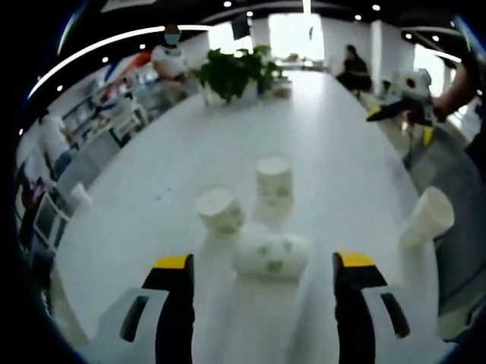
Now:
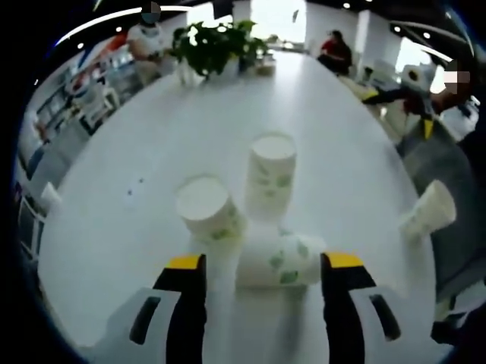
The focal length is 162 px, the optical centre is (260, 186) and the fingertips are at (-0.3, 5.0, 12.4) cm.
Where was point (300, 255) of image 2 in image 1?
[285, 251]
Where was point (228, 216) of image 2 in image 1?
[230, 216]
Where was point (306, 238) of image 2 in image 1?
[295, 237]
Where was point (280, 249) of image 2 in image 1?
[268, 244]
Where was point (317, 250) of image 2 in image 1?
[301, 248]
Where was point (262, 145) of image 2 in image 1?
[265, 162]
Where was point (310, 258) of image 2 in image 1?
[294, 254]
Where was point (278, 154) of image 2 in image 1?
[275, 170]
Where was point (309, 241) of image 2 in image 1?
[297, 240]
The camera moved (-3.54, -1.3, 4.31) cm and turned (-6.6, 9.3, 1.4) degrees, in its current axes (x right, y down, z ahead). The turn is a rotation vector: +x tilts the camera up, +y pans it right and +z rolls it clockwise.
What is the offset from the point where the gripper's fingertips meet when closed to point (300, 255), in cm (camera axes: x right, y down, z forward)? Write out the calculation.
Match in image 1: (285, 251)
Lens distortion: small
Without the rotation = (285, 251) rotated by (6.6, -9.3, -1.4) degrees = (259, 229)
Shift in x = 259 − 300 = -41 px
Pixels from centre = 259 − 260 = -1 px
Depth = (focal length × move right − pixels from centre × move ahead) ÷ shift = (162 × (-3.54) − (-1) × 4.31) ÷ (-41) = (-573.48 − (-4.31)) ÷ (-41) = -569.17 ÷ (-41) = 13.9 cm
Right of the camera ≈ 3.7 cm
Down from the camera ≈ 6.5 cm
Offset = (right, down, depth) − fingertips = (3.7, 6.5, 13.9) − (-0.3, 5.0, 12.4) = (4.0, 1.5, 1.5) cm
Between the fingers? maybe
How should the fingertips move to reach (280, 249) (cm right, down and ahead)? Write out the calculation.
Match in image 1: (268, 244)
Lens distortion: small
Without the rotation = (268, 244) rotated by (6.6, -9.3, -1.4) degrees = (243, 224)
Shift in x = 243 − 280 = -37 px
Pixels from centre = 243 − 260 = -17 px
Depth = (focal length × move right − pixels from centre × move ahead) ÷ shift = (162 × (-3.54) − (-17) × 4.31) ÷ (-37) = (-573.48 − (-73.27)) ÷ (-37) = -500.21 ÷ (-37) = 13.5 cm
Right of the camera ≈ 1.7 cm
Down from the camera ≈ 5.6 cm
Offset = (right, down, depth) − fingertips = (1.7, 5.6, 13.5) − (-0.3, 5.0, 12.4) = (2.0, 0.6, 1.1) cm
Between the fingers? maybe
